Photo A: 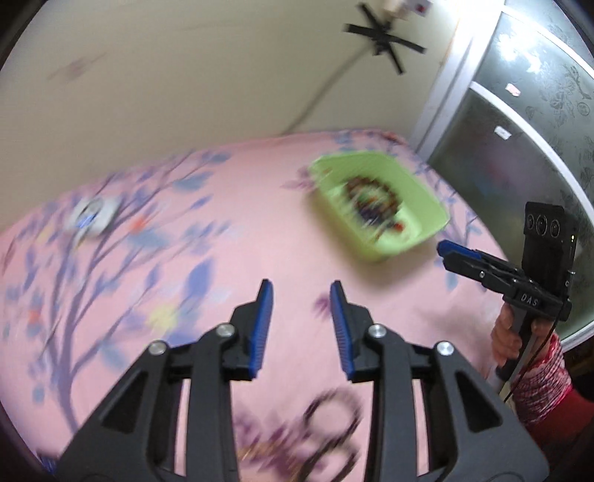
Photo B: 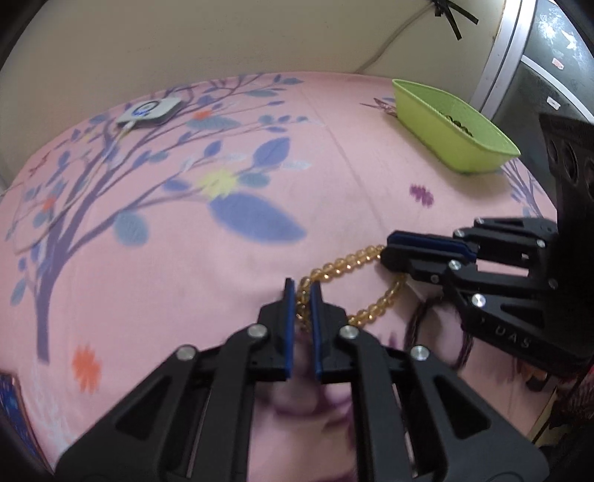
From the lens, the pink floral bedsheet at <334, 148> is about 21.1 cm away.
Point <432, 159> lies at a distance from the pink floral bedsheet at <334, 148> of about 12.5 cm.
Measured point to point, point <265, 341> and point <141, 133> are 28.3 cm apart.
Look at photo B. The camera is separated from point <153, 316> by 11.0 cm.
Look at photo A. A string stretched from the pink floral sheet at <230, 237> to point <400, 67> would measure 49.1 cm.
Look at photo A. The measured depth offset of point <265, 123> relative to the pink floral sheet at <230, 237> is 10.8 cm.
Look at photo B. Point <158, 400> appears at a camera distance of 4.8 cm.
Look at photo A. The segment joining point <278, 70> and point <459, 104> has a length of 47.1 cm.
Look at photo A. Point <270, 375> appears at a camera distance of 18.7 cm.
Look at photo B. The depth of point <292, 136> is 21.8 cm.
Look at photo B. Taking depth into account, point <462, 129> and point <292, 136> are 28.8 cm apart.
